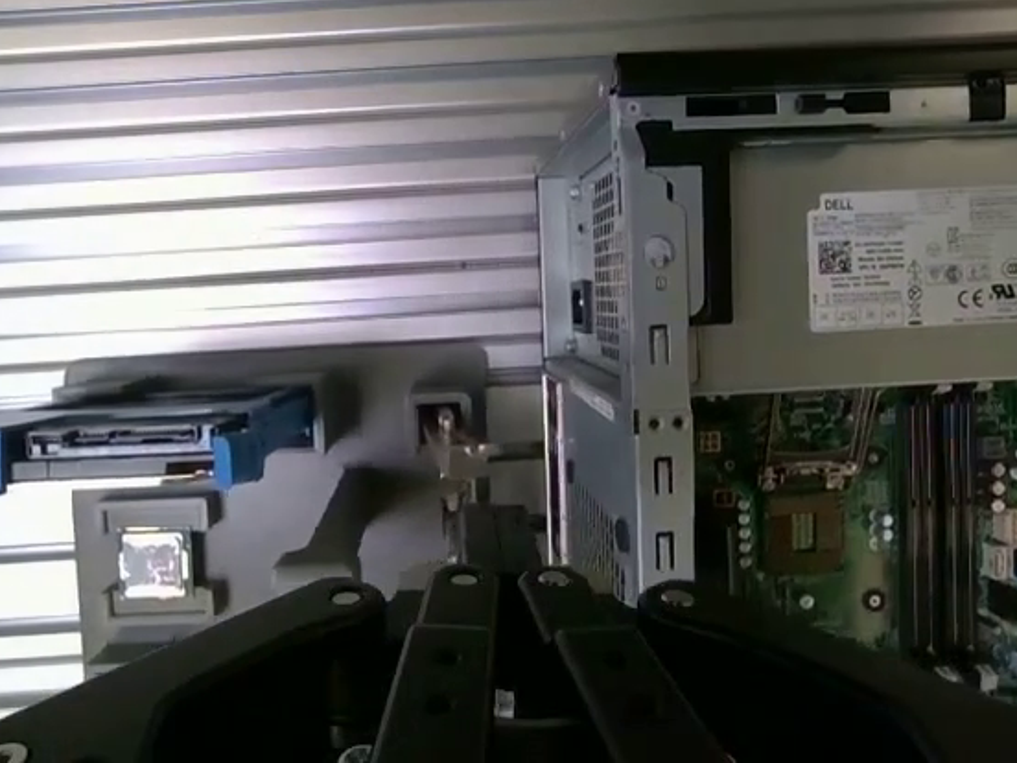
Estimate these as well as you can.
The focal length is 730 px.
The square silver processor chip has a width of 3.6 cm.
Between the blue bracket near [279, 422] and the square silver processor chip, the lens is nearest to the blue bracket.
